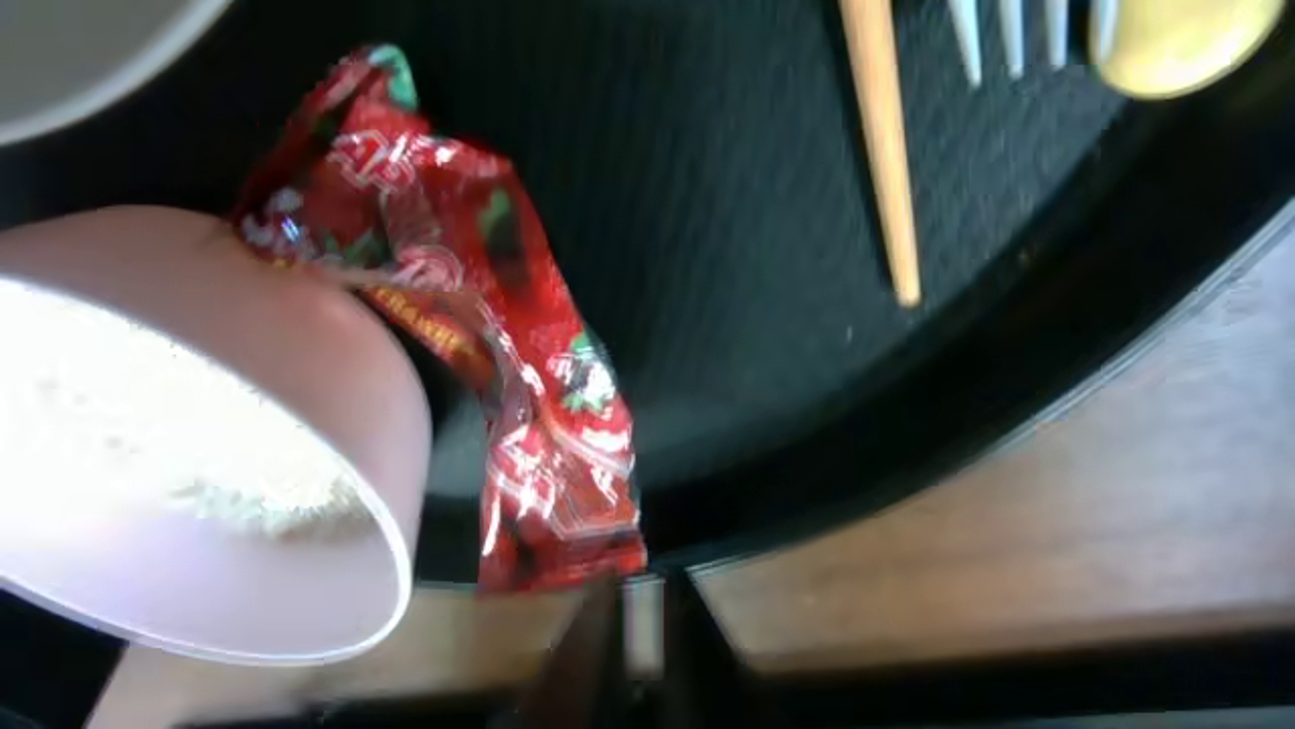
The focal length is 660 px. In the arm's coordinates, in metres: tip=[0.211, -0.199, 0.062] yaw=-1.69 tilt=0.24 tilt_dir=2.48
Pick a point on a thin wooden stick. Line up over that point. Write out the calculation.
Thin wooden stick: pixel (879, 140)
Spot straight below the gripper: (684, 331)
Gap right in the image ≈ 0.033 m
Gap up in the image ≈ 0.046 m
Image right, in the arm's axes = (cos(yaw), sin(yaw)) = (cos(-1.69), sin(-1.69)) = (-0.119, -0.993)
Image up, in the arm's axes = (-sin(yaw), cos(yaw)) = (0.993, -0.119)
Move = gap right × image right + gap up × image up = 0.033 × (-0.119, -0.993) + 0.046 × (0.993, -0.119) = (0.042, -0.038) m
Target = tip + move = (0.211, -0.199) + (0.042, -0.038) = (0.253, -0.237) m
Distance to move = √(0.042² + (-0.038)²) = 0.057 m
Lined up before the move (within 0.02 m)? 0.057 ≥ 0.02, so no
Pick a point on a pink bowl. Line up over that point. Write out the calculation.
Pink bowl: pixel (308, 418)
Spot straight below the gripper: (684, 331)
Gap right in the image ≈ -0.059 m
Gap up in the image ≈ 0.009 m (measured parallel to the ground, though from here the point appears below the landing spot)
Image right, in the arm's axes = (cos(yaw), sin(yaw)) = (cos(-1.69), sin(-1.69)) = (-0.119, -0.993)
Image up, in the arm's axes = (-sin(yaw), cos(yaw)) = (0.993, -0.119)
Move = gap right × image right + gap up × image up = -0.059 × (-0.119, -0.993) + 0.009 × (0.993, -0.119) = (0.016, 0.058) m
Target = tip + move = (0.211, -0.199) + (0.016, 0.058) = (0.227, -0.141) m
Distance to move = √(0.016² + 0.058²) = 0.060 m
Lined up before the move (within 0.02 m)? 0.060 ≥ 0.02, so no
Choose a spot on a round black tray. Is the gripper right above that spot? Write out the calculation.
Round black tray: pixel (812, 347)
Spot straight below the gripper: (684, 331)
Gap right in the image ≈ 0.030 m
Gap up in the image ≈ -0.003 m
Image right, in the arm's axes = (cos(yaw), sin(yaw)) = (cos(-1.69), sin(-1.69)) = (-0.119, -0.993)
Image up, in the arm's axes = (-sin(yaw), cos(yaw)) = (0.993, -0.119)
Move = gap right × image right + gap up × image up = 0.030 × (-0.119, -0.993) + (-0.003) × (0.993, -0.119) = (-0.007, -0.029) m
Target = tip + move = (0.211, -0.199) + (-0.007, -0.029) = (0.204, -0.228) m
Distance to move = √((-0.007)² + (-0.029)²) = 0.030 m
Lined up (within 0.02 m)? 0.030 ≥ 0.02, so no
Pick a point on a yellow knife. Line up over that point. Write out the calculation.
Yellow knife: pixel (1170, 41)
Spot straight below the gripper: (684, 331)
Gap right in the image ≈ 0.068 m
Gap up in the image ≈ 0.066 m
Image right, in the arm's axes = (cos(yaw), sin(yaw)) = (cos(-1.69), sin(-1.69)) = (-0.119, -0.993)
Image up, in the arm's axes = (-sin(yaw), cos(yaw)) = (0.993, -0.119)
Move = gap right × image right + gap up × image up = 0.068 × (-0.119, -0.993) + 0.066 × (0.993, -0.119) = (0.057, -0.075) m
Target = tip + move = (0.211, -0.199) + (0.057, -0.075) = (0.268, -0.274) m
Distance to move = √(0.057² + (-0.075)²) = 0.094 m
Lined up before the move (within 0.02 m)? 0.094 ≥ 0.02, so no
